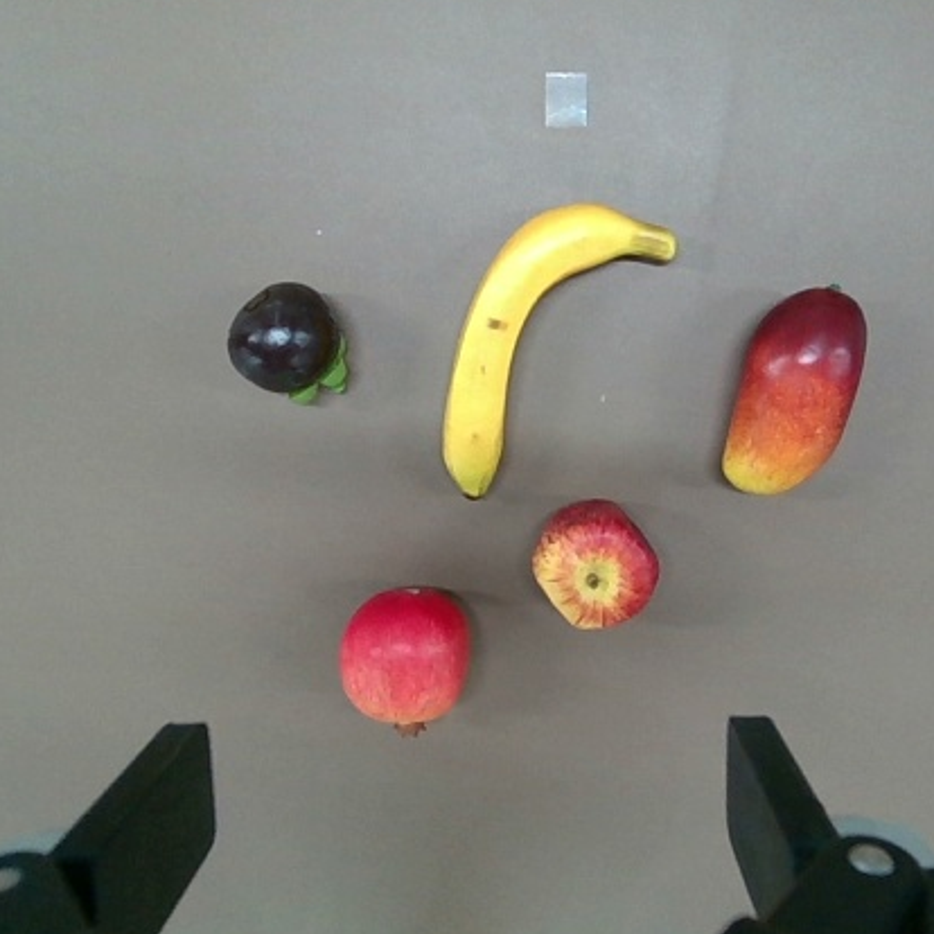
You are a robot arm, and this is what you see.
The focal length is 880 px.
> If I drag the banana straight toward the pomegranate, which way does it move in the image, right or left?
left
> Is it untrue that the pomegranate is not left of the banana?
yes
